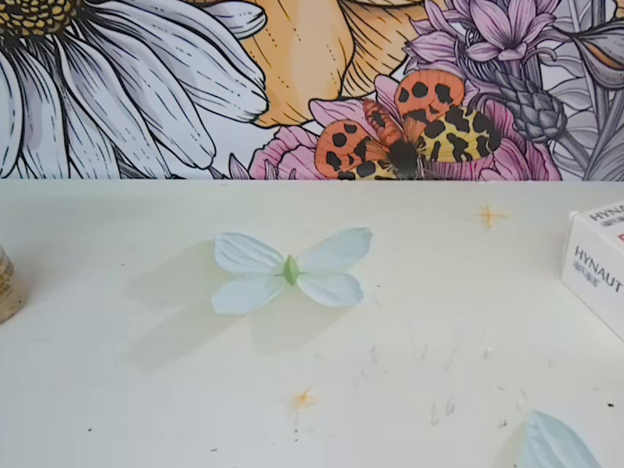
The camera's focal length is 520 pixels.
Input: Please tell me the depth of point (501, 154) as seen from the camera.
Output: 0.438 m
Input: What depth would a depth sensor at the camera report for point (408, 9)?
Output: 0.402 m
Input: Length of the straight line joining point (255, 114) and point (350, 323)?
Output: 0.220 m
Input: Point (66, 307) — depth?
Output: 0.353 m
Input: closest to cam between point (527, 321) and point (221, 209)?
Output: point (527, 321)
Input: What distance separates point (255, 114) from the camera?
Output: 0.468 m
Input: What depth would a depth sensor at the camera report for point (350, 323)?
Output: 0.302 m
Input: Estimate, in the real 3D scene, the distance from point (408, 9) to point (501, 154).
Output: 0.126 m
